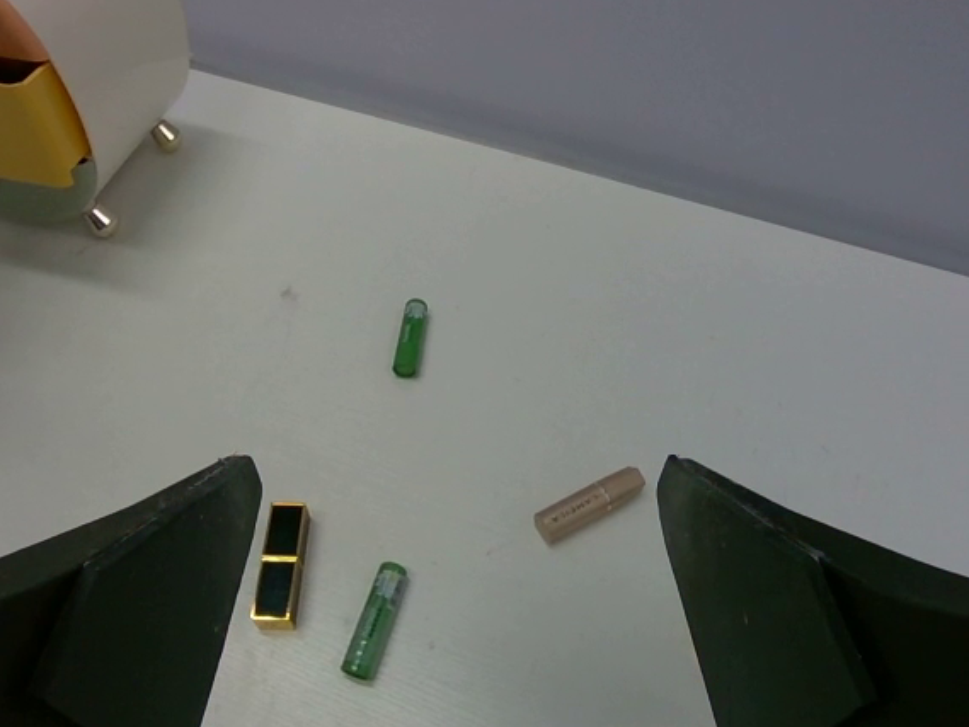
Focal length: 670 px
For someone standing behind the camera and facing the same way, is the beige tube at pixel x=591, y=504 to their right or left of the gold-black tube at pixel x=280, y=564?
Right.
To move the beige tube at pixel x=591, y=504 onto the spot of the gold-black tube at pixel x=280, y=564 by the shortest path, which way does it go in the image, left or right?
Left.
